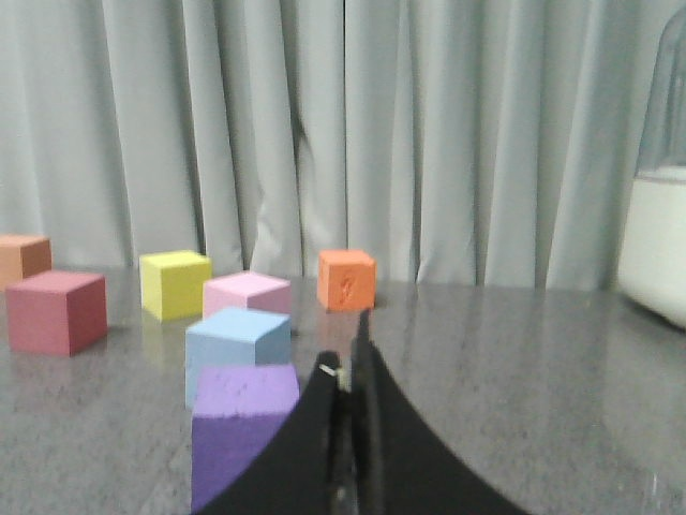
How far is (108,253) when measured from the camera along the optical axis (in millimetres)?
815

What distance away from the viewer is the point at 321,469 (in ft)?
0.233

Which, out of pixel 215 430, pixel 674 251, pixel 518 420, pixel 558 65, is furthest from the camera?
pixel 558 65

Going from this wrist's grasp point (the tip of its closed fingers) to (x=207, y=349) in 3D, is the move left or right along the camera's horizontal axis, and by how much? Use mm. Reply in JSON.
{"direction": "left", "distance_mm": 99}

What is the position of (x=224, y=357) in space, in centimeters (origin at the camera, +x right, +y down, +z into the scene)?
(-8.3, 8.1, 38.1)

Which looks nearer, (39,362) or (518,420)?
(518,420)

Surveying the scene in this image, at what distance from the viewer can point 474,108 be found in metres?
0.742

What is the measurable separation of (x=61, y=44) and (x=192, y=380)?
0.601 m

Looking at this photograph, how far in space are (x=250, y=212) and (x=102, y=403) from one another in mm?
440

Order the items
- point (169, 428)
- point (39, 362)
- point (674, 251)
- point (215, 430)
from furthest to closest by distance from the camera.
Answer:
point (674, 251) → point (39, 362) → point (169, 428) → point (215, 430)

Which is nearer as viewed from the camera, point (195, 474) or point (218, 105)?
point (195, 474)

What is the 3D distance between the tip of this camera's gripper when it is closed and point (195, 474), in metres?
0.198

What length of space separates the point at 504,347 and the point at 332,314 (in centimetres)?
19.6

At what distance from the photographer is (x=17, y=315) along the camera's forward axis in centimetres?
48.3

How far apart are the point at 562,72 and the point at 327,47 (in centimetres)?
32.4

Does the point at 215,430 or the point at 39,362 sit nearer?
the point at 215,430

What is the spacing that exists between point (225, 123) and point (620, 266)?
0.577 metres

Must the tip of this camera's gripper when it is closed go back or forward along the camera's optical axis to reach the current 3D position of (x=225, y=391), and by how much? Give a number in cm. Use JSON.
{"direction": "forward", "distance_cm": 18.4}

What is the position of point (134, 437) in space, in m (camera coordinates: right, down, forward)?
(-0.138, 0.129, 0.357)

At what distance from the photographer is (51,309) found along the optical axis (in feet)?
1.565

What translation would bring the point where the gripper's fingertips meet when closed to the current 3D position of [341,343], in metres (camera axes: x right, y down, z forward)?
(-0.001, 0.069, 0.421)

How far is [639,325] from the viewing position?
0.630 meters

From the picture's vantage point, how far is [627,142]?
737 mm

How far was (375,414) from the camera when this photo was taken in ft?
0.277

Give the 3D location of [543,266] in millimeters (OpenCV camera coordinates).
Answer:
(304, 32, 788)

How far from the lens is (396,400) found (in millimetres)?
90

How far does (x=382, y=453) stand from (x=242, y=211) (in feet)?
2.461
